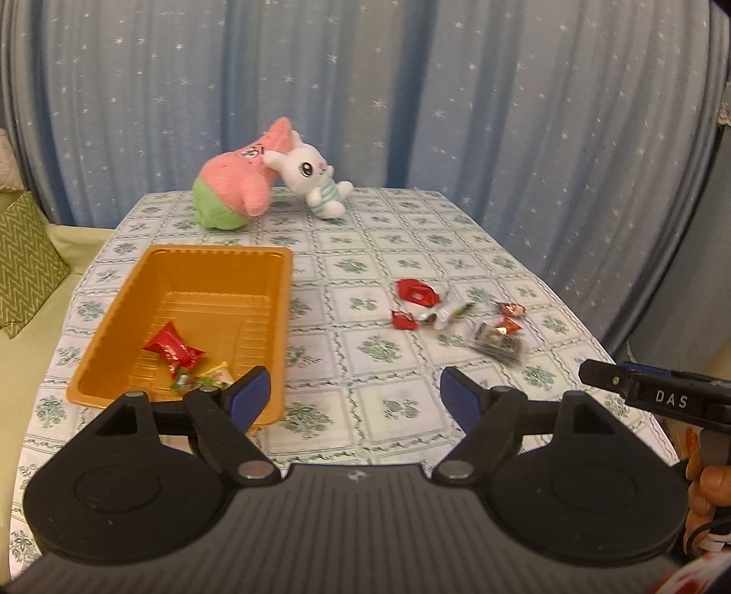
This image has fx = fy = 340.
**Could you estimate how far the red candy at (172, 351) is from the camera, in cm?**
32.5 cm or so.

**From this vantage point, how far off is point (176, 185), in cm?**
Close to 91.6 cm.

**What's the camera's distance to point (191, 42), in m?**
About 0.662 m from the camera.

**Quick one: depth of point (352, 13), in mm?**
About 630 mm from the camera.

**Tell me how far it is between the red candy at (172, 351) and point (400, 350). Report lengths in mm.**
~266 mm

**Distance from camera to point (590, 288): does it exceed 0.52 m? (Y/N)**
Y

